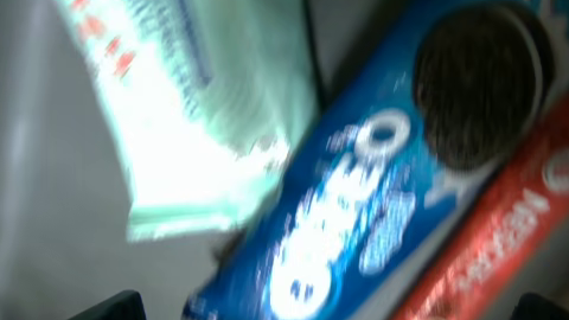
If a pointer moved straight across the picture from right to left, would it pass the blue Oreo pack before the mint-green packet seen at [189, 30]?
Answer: yes
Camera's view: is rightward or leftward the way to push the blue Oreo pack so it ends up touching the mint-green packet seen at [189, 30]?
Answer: leftward
